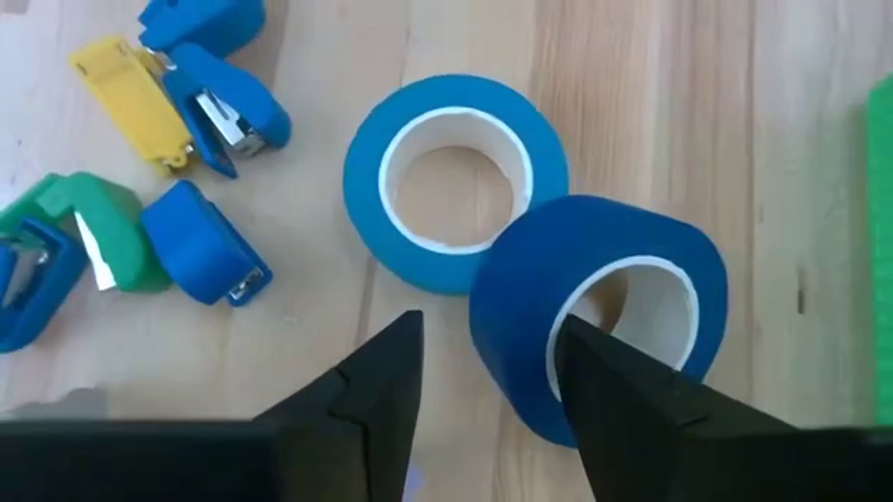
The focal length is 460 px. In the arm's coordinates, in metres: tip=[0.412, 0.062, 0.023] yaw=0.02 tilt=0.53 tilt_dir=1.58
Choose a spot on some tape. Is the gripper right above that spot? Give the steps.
Tape: at (588, 237)
Spot straight below the gripper: (491, 330)
Error right in the picture ~ 0.021 m
Error up in the picture ~ 0.021 m
Picture right, in the arm's axes = (cos(yaw), sin(yaw)) = (cos(0.02), sin(0.02)) = (1.000, 0.020)
Picture up, in the arm's axes = (-sin(yaw), cos(yaw)) = (-0.020, 1.000)
Move = error right * picture right + error up * picture up = 0.021 * (1.000, 0.020) + 0.021 * (-0.020, 1.000) = (0.021, 0.021) m
New position = tip + move = (0.412, 0.062) + (0.021, 0.021) = (0.433, 0.083) m
Length of the move = sqrt(0.021**2 + 0.021**2) = 0.030 m
Lined up (within 0.02 m)? 0.030 >= 0.02, so no
